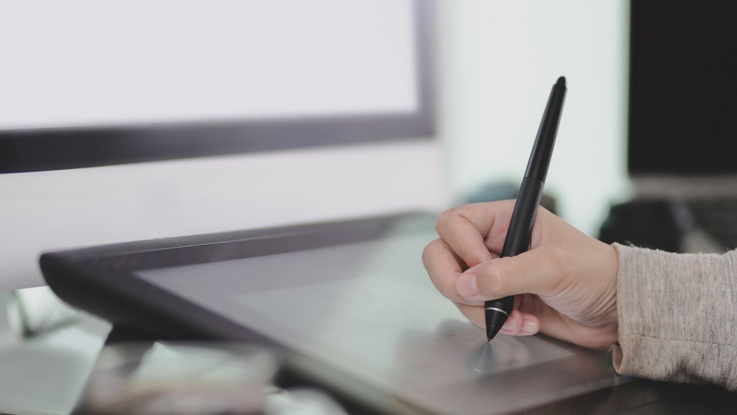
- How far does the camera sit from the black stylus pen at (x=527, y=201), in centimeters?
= 60.1
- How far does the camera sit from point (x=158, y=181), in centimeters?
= 67.7
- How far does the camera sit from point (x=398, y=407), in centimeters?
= 46.5
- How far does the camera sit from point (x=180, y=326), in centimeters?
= 49.8
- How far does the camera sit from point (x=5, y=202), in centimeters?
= 61.6
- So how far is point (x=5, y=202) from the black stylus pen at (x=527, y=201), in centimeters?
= 29.5
